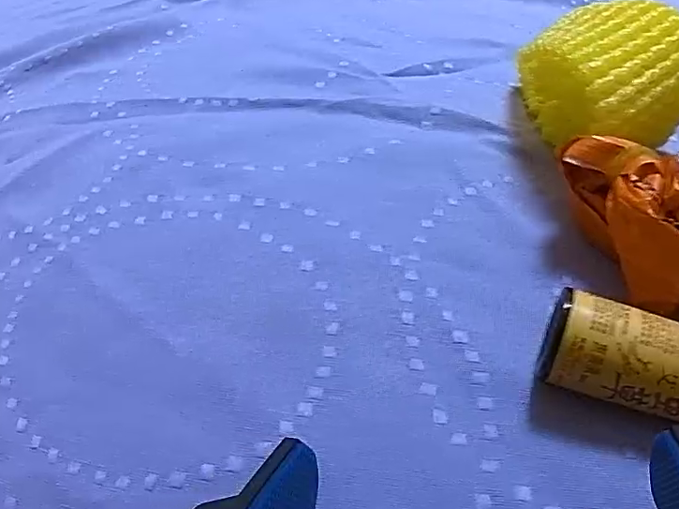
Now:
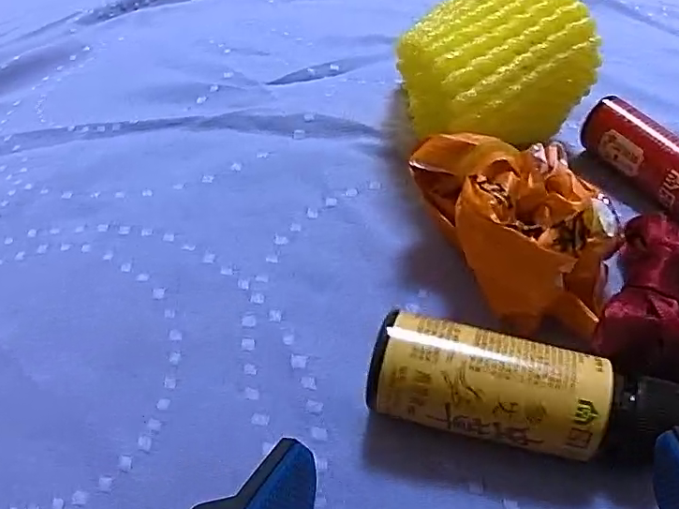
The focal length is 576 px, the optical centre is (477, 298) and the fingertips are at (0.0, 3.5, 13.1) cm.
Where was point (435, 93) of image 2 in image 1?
[574, 98]
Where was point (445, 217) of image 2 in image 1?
[593, 211]
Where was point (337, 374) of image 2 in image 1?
[500, 349]
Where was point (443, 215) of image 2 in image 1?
[591, 209]
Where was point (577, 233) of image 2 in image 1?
out of view
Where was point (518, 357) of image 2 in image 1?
out of view
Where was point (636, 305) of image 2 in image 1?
out of view
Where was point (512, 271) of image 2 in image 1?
[662, 262]
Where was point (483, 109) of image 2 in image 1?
[620, 116]
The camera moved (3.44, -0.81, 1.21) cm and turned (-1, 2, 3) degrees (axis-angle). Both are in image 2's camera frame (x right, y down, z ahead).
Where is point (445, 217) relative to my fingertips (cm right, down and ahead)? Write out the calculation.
Same point in image 1: (593, 211)
Lens distortion: small
With the camera's turn undone = (593, 211) rotated by (1, -2, -3) degrees = (568, 196)
Shift in x = 568 - 445 = 123 px
Pixels from centre = 568 - 477 = 91 px
Depth = (focal length * move right - pixels from centre * move ahead) / shift = (576 * 3.44 - 91 * 1.21) / 123 = (1981.44 - 110.11) / 123 = 1871.33 / 123 = 15.2 cm
Right of the camera = (x - centre x) * depth / focal length = (445 - 477) * 15.2 / 576 = -0.8 cm
Down from the camera = (y - centre y) * depth / focal length = (217 - 298) * 15.2 / 576 = -2.1 cm
Offset = (right, down, depth) - fingertips = (-0.8, -2.1, 15.2) - (0.0, 3.5, 13.1) = (-0.8, -5.6, 2.1) cm
Between the fingers? no
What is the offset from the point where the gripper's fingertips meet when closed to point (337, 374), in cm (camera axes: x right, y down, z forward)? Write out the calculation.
Same point in image 1: (500, 349)
Lens distortion: small
With the camera's turn undone = (500, 349) rotated by (1, -2, -3) degrees = (482, 338)
Shift in x = 482 - 337 = 145 px
Pixels from centre = 482 - 477 = 5 px
Depth = (focal length * move right - pixels from centre * move ahead) / shift = (576 * 3.44 - 5 * 1.21) / 145 = (1981.44 - 6.05) / 145 = 1975.39 / 145 = 13.6 cm
Right of the camera = (x - centre x) * depth / focal length = (337 - 477) * 13.6 / 576 = -3.3 cm
Down from the camera = (y - centre y) * depth / focal length = (374 - 298) * 13.6 / 576 = 1.8 cm
Offset = (right, down, depth) - fingertips = (-3.3, 1.8, 13.6) - (0.0, 3.5, 13.1) = (-3.3, -1.7, 0.5) cm
Between the fingers? maybe
